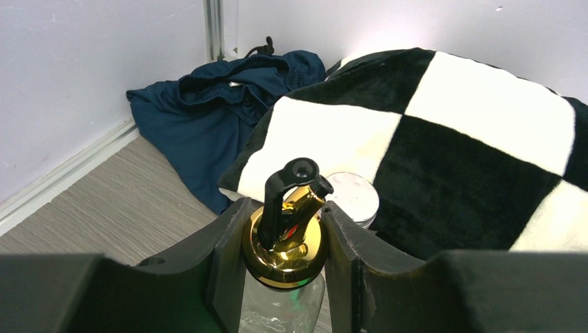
(1) In terms of depth, which comes first from the camera: the point at (136, 248) or the point at (513, 106)?
Solution: the point at (513, 106)
(2) What's the length of the vector from the point at (136, 248) to the point at (513, 106)? Roughly is fine.
Solution: 18 inches
(3) Please report the distance between the lens and the point at (573, 44). Roughly is fine.
Solution: 16 inches
(4) How far away does the point at (455, 46) sit from the point where this was shot? Roughly is fine.
Solution: 19 inches
(5) What's the depth of the point at (184, 107) in this frame? Roughly is fine.
Solution: 20 inches
(6) how far is it the point at (253, 101) to the point at (455, 46)
Roughly is fine.
Solution: 13 inches
(7) does the camera sit more than 10 inches from the point at (253, 101)
Solution: yes
(8) What distance separates the point at (184, 107) from the point at (228, 114)? Roughly is fine.
Solution: 3 inches
